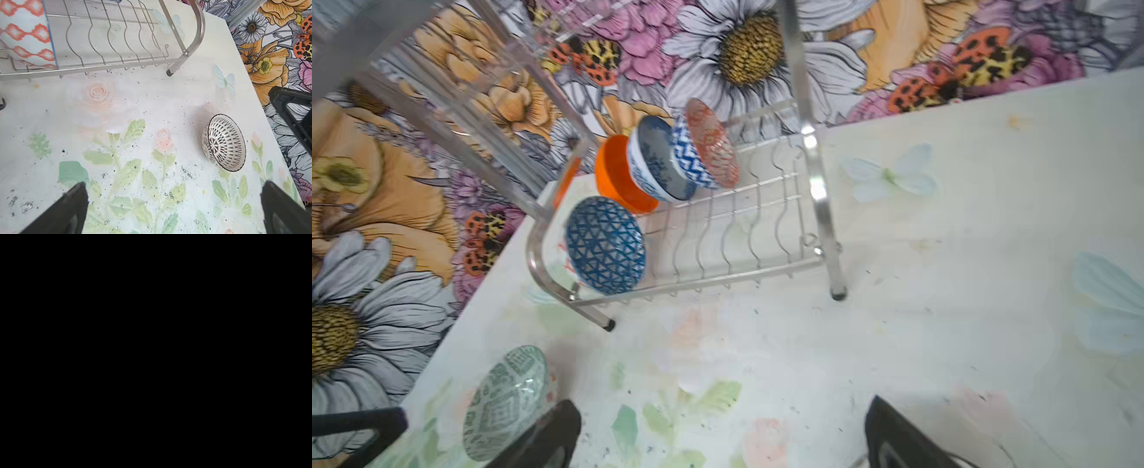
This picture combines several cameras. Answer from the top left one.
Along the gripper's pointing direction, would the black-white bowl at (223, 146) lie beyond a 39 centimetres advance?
no

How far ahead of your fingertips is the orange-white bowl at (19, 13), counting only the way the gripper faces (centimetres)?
12.0 centimetres

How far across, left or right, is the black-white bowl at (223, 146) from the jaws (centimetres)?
11.8 centimetres right

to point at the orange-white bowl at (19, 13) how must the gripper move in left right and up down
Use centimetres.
14.4 centimetres left / 7.4 centimetres up

